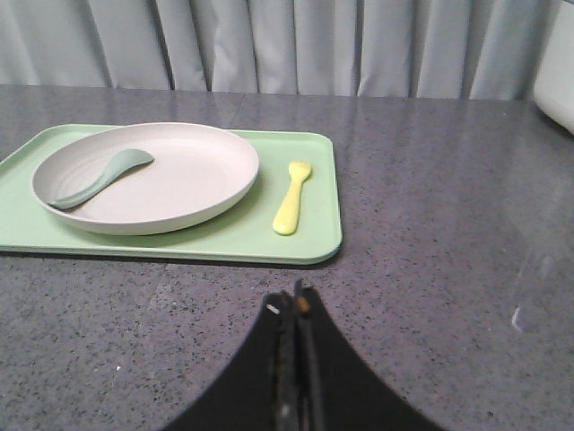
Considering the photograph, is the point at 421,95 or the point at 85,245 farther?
the point at 421,95

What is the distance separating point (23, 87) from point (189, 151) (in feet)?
1.44

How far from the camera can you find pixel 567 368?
29.0 centimetres

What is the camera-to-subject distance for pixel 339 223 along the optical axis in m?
0.41

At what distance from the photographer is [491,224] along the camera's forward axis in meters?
0.43

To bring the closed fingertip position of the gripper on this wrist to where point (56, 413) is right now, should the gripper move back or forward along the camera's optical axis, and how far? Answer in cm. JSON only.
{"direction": "forward", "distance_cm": 14.3}

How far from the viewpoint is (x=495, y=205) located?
463 millimetres

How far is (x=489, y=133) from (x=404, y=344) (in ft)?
1.42

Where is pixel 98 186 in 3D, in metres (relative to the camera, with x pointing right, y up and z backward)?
(-0.195, 0.020, -0.465)

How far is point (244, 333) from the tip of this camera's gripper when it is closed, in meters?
0.21

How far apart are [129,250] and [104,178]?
141 millimetres

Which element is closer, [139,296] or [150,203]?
[139,296]

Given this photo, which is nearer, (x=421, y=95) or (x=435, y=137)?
(x=435, y=137)

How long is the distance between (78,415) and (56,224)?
214 millimetres

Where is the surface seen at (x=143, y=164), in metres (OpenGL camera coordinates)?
(-0.164, 0.047, -0.516)

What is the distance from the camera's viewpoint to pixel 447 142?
23.70 inches

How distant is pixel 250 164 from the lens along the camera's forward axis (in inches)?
19.03

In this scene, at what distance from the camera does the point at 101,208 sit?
43.8 centimetres

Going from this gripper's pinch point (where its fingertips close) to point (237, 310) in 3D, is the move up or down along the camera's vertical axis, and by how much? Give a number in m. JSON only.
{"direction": "down", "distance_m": 0.047}

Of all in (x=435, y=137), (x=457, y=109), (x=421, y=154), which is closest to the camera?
(x=421, y=154)

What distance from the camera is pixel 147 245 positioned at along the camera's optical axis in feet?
1.28

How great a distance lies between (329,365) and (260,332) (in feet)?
0.06

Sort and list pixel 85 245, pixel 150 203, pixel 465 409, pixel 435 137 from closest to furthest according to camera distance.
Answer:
pixel 465 409, pixel 85 245, pixel 150 203, pixel 435 137

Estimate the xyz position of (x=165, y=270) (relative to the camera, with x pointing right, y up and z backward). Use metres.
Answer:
(-0.099, -0.055, -0.369)

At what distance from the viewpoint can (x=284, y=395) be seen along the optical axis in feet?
0.24

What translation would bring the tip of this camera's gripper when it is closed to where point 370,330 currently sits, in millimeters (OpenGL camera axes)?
(59, -57, -199)

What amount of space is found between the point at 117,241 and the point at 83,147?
17.1 cm
